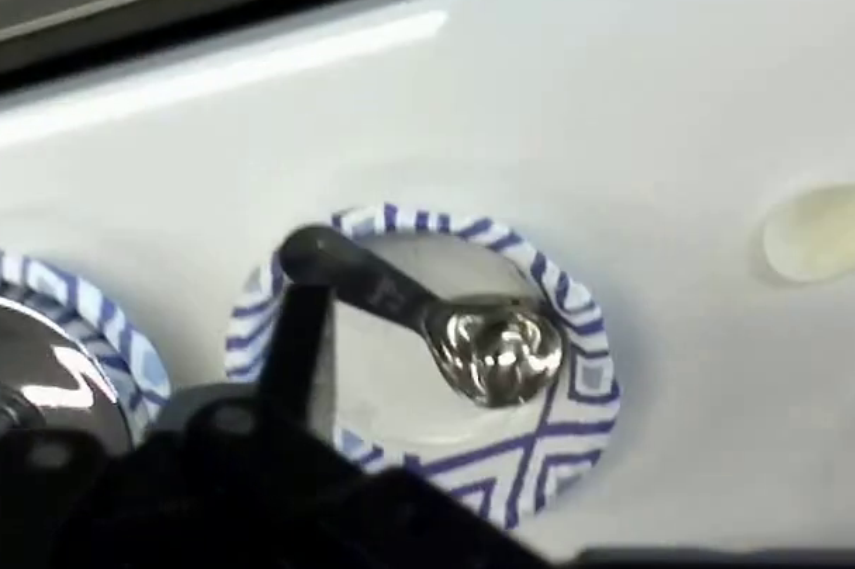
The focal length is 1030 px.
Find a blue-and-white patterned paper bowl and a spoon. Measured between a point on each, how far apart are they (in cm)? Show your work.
Blue-and-white patterned paper bowl: pixel (502, 469), depth: about 41.5 cm
Spoon: pixel (497, 343), depth: about 39.3 cm
Offset in the image plane: about 5.4 cm
Depth offset = 41.5 - 39.3 = 2.2 cm
Total distance = sqrt(offset in the image plane^2 + depth offset^2) = sqrt(5.4^2 + 2.2^2) = 5.8 cm
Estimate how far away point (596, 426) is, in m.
0.388
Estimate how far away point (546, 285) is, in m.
0.367
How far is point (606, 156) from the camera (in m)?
0.381
